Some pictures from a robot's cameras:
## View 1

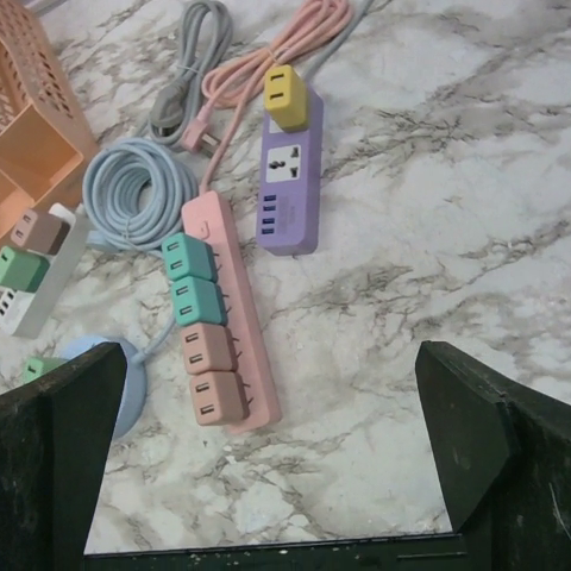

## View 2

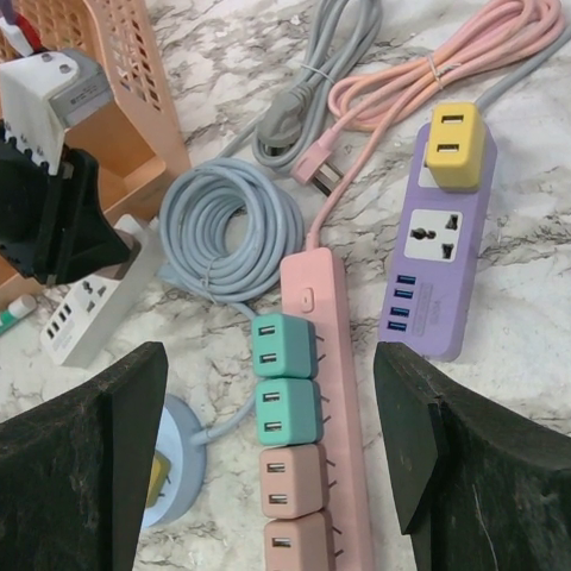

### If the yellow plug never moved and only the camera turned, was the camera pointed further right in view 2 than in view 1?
no

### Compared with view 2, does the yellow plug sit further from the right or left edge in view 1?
right

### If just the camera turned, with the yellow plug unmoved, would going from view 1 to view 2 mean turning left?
yes

